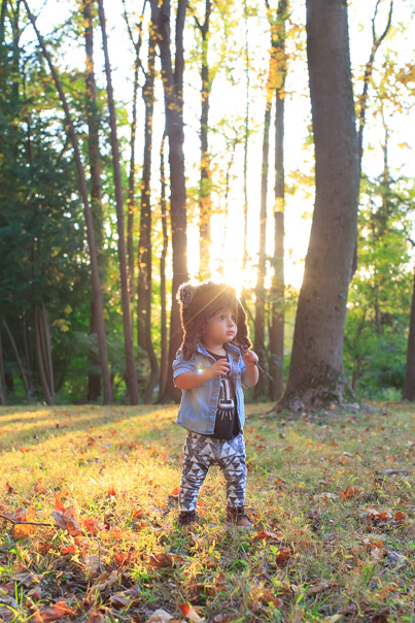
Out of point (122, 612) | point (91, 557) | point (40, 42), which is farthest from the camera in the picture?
point (40, 42)

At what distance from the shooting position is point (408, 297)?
23096 millimetres

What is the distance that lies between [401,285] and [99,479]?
804 inches

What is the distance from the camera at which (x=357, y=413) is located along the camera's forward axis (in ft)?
31.9

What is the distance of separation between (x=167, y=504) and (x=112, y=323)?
21.5m

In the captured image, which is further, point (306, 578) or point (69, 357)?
point (69, 357)

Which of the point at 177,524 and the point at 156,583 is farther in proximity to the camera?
the point at 177,524

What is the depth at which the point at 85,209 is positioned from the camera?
642 inches

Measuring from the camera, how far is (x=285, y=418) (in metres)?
9.58

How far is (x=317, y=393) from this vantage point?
9.83m

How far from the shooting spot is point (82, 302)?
20.5 metres

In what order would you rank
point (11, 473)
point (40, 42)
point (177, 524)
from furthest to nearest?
point (40, 42) → point (11, 473) → point (177, 524)

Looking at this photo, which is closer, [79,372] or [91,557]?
[91,557]

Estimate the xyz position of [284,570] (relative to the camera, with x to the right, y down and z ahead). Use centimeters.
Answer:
(40, 135, 297)

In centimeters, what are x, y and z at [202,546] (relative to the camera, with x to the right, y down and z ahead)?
(-3, 136, 330)

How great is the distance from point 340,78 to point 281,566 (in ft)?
29.0

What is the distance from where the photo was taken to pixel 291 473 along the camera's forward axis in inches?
206

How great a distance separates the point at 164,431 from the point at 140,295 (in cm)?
1475

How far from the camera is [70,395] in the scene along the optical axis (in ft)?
92.2

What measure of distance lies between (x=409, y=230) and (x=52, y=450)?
2304 cm

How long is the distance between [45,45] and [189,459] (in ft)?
54.4

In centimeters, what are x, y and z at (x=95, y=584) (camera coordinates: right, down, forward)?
(-55, 135, 281)

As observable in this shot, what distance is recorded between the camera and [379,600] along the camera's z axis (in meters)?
2.57
